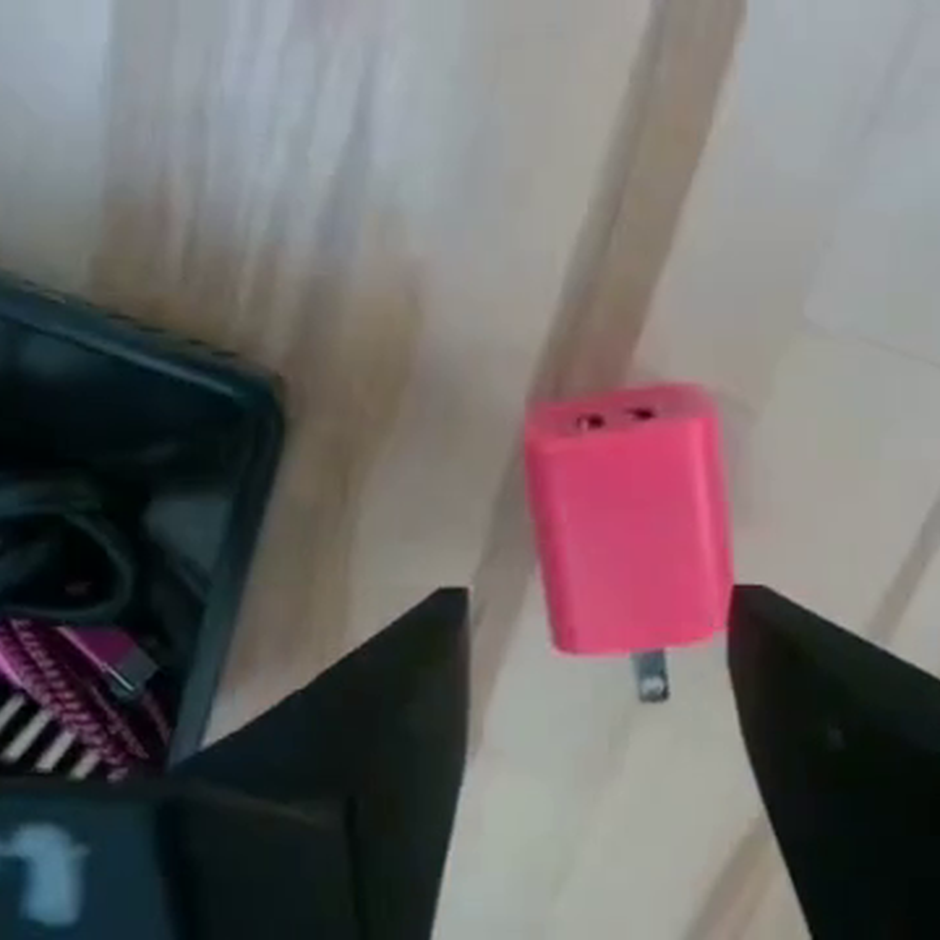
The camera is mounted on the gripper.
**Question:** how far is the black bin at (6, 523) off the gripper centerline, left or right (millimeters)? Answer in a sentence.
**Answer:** In the left-right direction, the black bin at (6, 523) is displaced from the claw by 96 mm to the left.

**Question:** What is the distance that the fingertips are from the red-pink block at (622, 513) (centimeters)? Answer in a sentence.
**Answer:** Measured from the fingertips, the red-pink block at (622, 513) is 2.9 cm away.

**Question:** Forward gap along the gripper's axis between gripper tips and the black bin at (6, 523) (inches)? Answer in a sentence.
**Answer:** In the pointing direction, the distance still to close between the jaws and the black bin at (6, 523) is 1.1 in.

